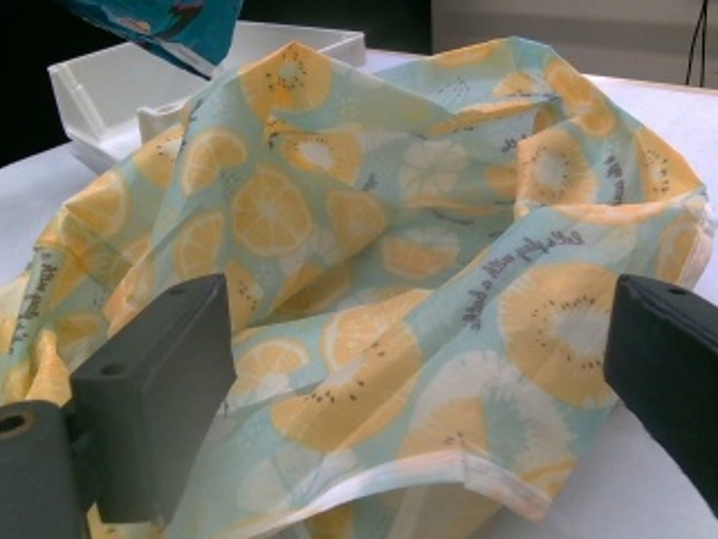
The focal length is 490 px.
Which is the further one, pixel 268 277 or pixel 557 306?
pixel 268 277

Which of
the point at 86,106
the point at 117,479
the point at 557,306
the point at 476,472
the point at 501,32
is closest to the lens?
the point at 117,479

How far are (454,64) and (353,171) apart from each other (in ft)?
0.243

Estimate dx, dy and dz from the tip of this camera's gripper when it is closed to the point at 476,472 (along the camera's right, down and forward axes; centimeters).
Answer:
(1.8, 4.3, 1.0)

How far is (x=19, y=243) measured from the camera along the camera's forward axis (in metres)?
0.390

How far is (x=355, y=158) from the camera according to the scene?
238 millimetres

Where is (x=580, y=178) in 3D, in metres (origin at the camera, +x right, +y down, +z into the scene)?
(0.091, -0.037, 0.196)

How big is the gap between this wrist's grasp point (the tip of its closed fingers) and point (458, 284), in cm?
4.5

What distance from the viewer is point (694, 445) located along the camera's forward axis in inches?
2.89

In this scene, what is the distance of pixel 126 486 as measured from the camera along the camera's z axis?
6.8 cm

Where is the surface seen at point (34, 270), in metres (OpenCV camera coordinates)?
(-0.125, 0.000, 0.191)

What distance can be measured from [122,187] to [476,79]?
17.3 centimetres

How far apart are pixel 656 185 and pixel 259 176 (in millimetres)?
167

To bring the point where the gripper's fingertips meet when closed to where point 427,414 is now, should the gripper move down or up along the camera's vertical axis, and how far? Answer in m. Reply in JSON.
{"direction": "down", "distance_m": 0.031}

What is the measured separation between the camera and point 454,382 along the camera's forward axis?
0.136 metres

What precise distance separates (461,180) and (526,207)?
78 millimetres

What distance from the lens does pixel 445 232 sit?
27.0 cm

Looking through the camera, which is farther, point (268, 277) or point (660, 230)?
point (268, 277)

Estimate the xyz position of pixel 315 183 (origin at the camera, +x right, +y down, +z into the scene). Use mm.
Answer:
(-21, -41, 234)

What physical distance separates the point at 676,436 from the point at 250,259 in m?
0.176

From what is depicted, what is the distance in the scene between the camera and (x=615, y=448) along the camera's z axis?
185mm

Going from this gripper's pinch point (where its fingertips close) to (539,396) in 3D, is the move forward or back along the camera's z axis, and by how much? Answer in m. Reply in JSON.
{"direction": "forward", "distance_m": 0.023}

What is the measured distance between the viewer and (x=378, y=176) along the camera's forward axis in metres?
0.244

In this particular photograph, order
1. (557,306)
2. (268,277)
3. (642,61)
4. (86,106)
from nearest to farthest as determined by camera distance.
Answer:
(557,306)
(268,277)
(86,106)
(642,61)

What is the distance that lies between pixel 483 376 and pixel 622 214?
0.251 ft

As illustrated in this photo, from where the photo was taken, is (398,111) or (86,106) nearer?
(398,111)

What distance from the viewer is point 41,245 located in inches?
7.71
